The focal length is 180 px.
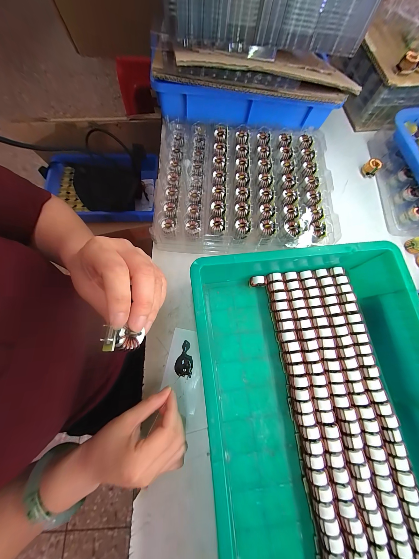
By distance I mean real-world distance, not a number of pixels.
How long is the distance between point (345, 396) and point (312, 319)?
0.11m

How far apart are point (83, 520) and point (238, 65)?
1551 mm

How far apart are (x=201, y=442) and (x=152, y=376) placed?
0.365 ft

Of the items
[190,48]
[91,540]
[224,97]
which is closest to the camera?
[190,48]

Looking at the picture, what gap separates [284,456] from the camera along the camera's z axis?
9.85 inches

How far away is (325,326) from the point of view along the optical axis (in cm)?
27.5

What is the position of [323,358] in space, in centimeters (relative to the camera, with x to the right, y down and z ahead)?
(16.2, 11.3, 26.2)

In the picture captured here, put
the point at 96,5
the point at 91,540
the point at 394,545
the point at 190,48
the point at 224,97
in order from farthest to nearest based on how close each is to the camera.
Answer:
the point at 91,540 > the point at 96,5 > the point at 224,97 > the point at 190,48 > the point at 394,545

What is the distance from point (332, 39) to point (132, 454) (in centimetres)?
63.7

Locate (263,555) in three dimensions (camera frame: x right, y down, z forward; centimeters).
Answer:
(6.5, 33.3, 22.2)

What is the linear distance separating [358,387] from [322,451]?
0.310 feet

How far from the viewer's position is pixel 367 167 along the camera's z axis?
386 mm

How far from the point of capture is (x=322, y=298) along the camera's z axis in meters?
0.29

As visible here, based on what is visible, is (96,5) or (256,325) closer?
(256,325)

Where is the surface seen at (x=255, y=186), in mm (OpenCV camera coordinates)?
(80, -162, 322)

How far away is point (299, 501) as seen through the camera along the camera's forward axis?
0.24 m

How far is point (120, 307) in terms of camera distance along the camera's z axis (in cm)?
12.4

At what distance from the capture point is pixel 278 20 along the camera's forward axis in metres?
0.28

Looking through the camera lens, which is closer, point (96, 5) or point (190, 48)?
point (190, 48)

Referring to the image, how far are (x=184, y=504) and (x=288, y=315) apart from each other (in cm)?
28.3

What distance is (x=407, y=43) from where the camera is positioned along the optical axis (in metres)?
0.40

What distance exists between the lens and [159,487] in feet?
0.80

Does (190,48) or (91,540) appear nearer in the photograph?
(190,48)
